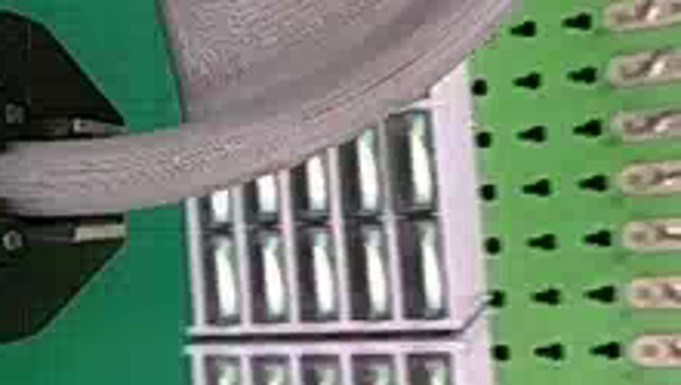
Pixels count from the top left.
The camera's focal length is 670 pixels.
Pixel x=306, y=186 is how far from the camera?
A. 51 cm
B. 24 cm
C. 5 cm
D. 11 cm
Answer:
A. 51 cm
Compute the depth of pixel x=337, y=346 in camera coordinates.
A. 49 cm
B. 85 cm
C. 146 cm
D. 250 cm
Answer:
A. 49 cm
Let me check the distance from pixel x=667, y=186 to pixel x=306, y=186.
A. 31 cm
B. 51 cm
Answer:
A. 31 cm
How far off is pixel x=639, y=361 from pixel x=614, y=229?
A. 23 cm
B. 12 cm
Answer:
B. 12 cm
